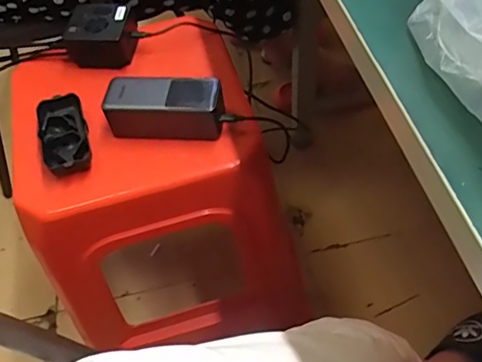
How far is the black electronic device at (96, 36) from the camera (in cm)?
67.3
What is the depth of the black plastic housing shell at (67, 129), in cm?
58.9
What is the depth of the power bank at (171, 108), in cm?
58.6
